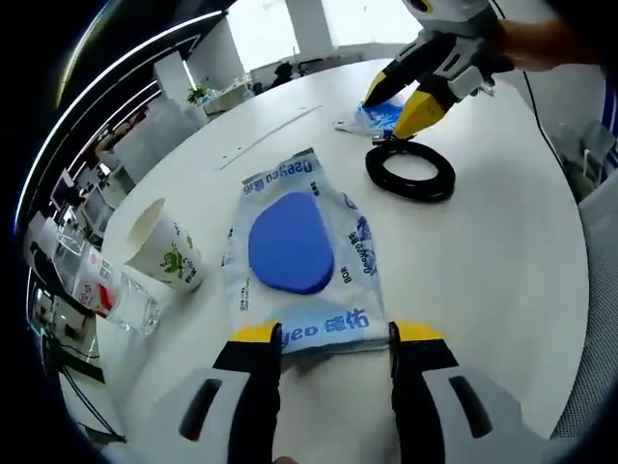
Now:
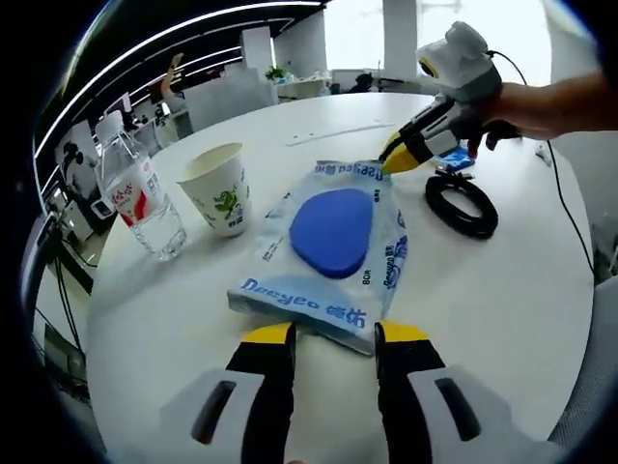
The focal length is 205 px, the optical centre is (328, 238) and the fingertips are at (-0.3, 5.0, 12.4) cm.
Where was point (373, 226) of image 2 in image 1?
[324, 221]
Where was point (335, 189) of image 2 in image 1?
[273, 203]
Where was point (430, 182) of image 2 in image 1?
[369, 156]
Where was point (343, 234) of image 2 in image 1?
[302, 244]
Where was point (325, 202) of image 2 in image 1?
[270, 220]
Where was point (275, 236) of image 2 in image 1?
[240, 280]
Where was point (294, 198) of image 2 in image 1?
[238, 233]
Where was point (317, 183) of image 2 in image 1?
[252, 205]
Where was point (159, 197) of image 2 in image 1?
[116, 281]
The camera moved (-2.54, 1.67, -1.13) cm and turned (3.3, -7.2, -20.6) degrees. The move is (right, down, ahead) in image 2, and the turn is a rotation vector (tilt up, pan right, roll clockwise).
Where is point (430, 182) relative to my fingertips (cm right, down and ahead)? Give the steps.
Same point in image 1: (369, 156)
Lens distortion: too large to triangulate
Depth by eye ≈ 22.7 cm
Right of the camera ≈ 12.7 cm
Down from the camera ≈ -7.0 cm
From the fingertips = (right, down, depth) − fingertips = (12.7, -7.0, 22.7) − (-0.3, 5.0, 12.4) = (13.0, -12.0, 10.3) cm
Would closing now pinch that exact spot? no
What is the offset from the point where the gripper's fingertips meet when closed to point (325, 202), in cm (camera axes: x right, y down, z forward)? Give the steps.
Same point in image 1: (270, 220)
Lens distortion: too large to triangulate
Depth by eye ≈ 21.1 cm
Right of the camera = (x − centre x) × depth ÷ focal length = (325 − 328) × 21.1 ÷ 205 = -0.3 cm
Down from the camera = (y − centre y) × depth ÷ focal length = (202 − 238) × 21.1 ÷ 205 = -3.7 cm
From the fingertips = (right, down, depth) − fingertips = (-0.3, -3.7, 21.1) − (-0.3, 5.0, 12.4) = (0.0, -8.7, 8.7) cm
Would closing now pinch that exact spot? no
